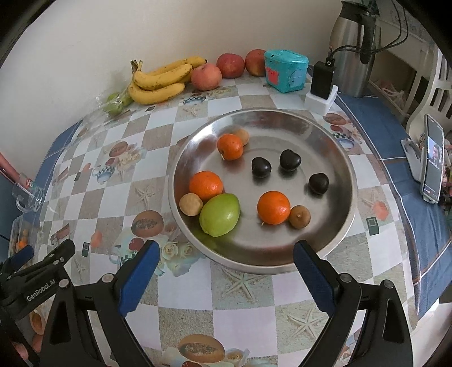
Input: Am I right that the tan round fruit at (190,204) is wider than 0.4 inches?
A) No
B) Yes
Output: B
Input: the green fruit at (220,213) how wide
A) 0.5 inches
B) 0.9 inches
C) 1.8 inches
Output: C
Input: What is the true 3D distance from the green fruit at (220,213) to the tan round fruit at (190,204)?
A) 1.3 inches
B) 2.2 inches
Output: A
